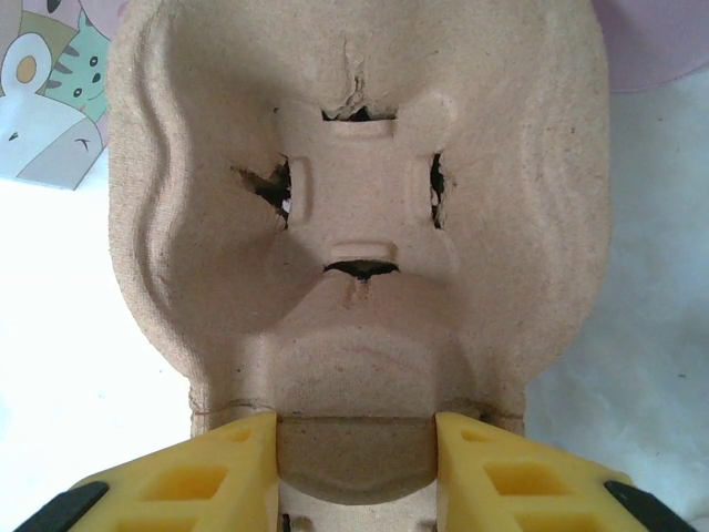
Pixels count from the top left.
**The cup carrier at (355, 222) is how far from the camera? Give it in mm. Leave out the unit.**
128

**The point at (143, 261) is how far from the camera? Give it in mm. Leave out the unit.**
97

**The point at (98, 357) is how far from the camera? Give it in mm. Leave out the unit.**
192

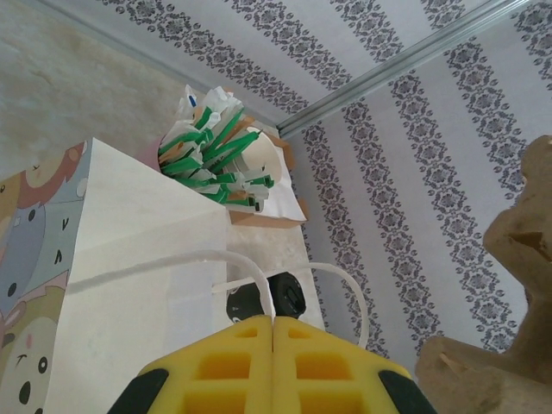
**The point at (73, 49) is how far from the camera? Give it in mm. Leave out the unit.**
511

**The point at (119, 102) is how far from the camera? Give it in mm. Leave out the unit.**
546

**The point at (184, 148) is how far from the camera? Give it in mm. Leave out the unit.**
320

